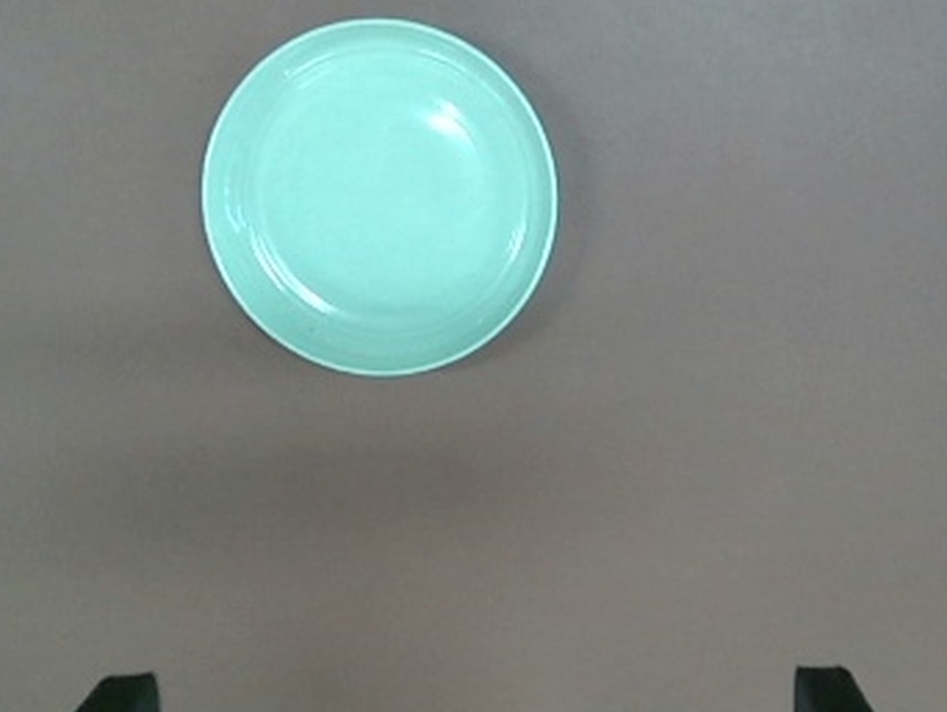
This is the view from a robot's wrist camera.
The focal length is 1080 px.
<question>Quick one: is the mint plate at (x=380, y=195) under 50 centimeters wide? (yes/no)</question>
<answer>yes</answer>
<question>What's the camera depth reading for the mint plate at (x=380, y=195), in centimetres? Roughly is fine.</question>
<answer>62</answer>
